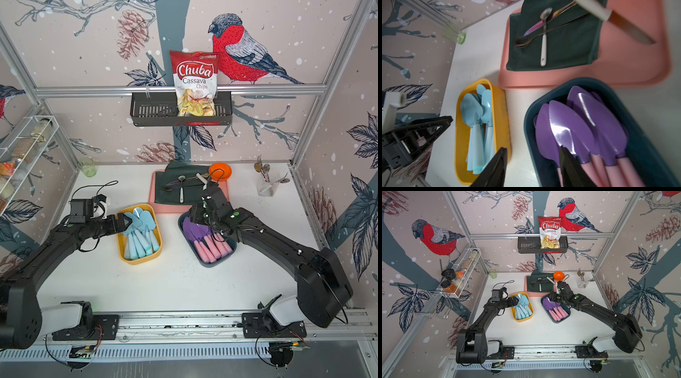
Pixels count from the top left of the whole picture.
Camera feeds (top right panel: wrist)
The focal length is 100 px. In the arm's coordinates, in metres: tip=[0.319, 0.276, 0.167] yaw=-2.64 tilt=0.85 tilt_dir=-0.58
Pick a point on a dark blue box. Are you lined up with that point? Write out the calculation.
Dark blue box: at (527, 116)
Going straight down, the gripper lands at: (561, 137)
Error right in the picture ≈ -0.062 m
Error up in the picture ≈ 0.035 m
Picture right, in the arm's axes = (cos(yaw), sin(yaw)) = (cos(-2.64), sin(-2.64)) = (-0.877, -0.481)
Picture up, in the arm's axes = (-sin(yaw), cos(yaw)) = (0.481, -0.877)
Move = error right × picture right + error up × picture up = -0.062 × (-0.877, -0.481) + 0.035 × (0.481, -0.877) = (0.071, -0.001) m
Goal = tip + move = (0.319, 0.276) + (0.071, -0.001) = (0.390, 0.275) m
Length of the move = √(0.071² + (-0.001)²) = 0.071 m
Lined up (within 0.02 m)? 0.071 ≥ 0.02, so no
